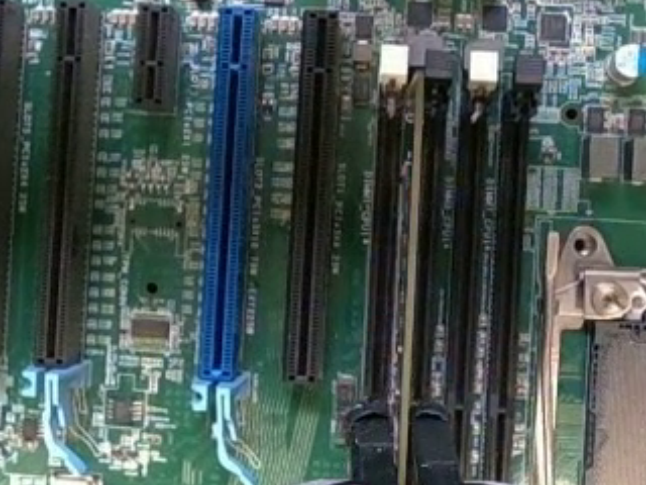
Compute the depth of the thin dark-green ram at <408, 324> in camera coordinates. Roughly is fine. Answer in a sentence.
The distance from the camera to the thin dark-green ram at <408, 324> is 19 cm.
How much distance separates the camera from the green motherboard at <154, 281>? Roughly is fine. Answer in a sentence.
Measured from the camera, the green motherboard at <154, 281> is 20 cm away.
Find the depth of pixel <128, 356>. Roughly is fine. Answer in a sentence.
The range from the camera to pixel <128, 356> is 20 cm.
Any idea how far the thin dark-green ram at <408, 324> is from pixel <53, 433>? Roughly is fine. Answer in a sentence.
The segment joining the thin dark-green ram at <408, 324> and pixel <53, 433> has a length of 9 cm.
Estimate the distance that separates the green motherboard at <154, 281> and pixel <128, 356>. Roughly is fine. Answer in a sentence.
Measured point to point, the green motherboard at <154, 281> and pixel <128, 356> are 2 cm apart.
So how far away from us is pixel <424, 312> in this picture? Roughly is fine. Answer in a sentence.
By my estimate, pixel <424, 312> is 20 cm from the camera.
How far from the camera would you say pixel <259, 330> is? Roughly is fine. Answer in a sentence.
The range from the camera to pixel <259, 330> is 20 cm.
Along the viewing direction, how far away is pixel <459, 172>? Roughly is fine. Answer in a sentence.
The camera is separated from pixel <459, 172> by 19 cm.
